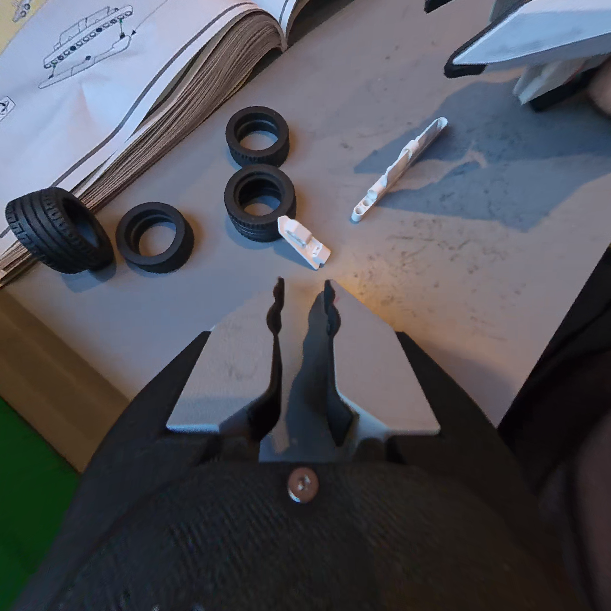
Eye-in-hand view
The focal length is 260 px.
the point at (198, 283) distance from viewpoint: 164 mm
nearest to cam (the point at (570, 88)|the point at (225, 371)): The point at (225, 371)
depth gap the point at (422, 329) vs the point at (451, 59): 50 mm
the point at (11, 127) distance to camera: 159 mm
direct distance the point at (11, 127)–the point at (198, 283): 149 mm
straight-line distance the point at (570, 88) to the point at (225, 371): 290 mm
